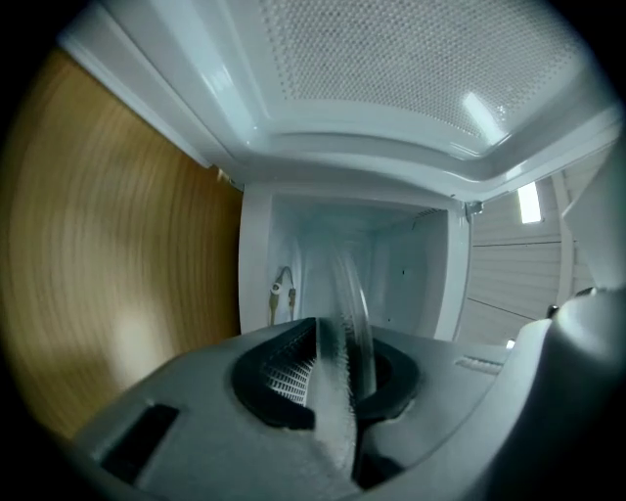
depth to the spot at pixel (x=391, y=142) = 71 mm
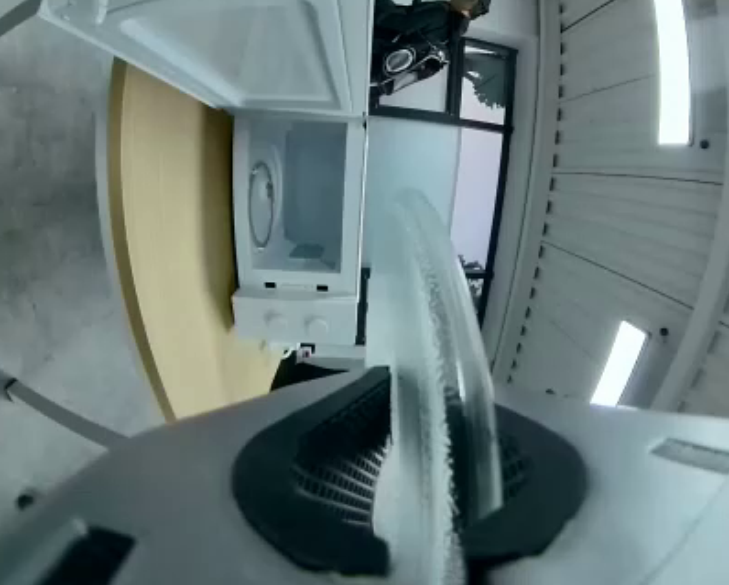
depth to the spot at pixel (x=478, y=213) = 3058 mm
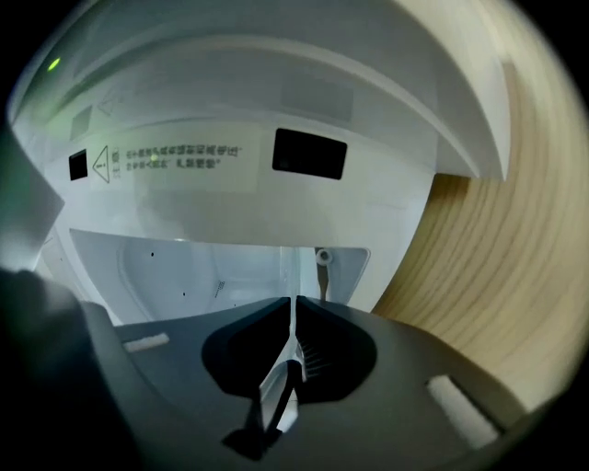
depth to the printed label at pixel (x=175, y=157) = 30 mm
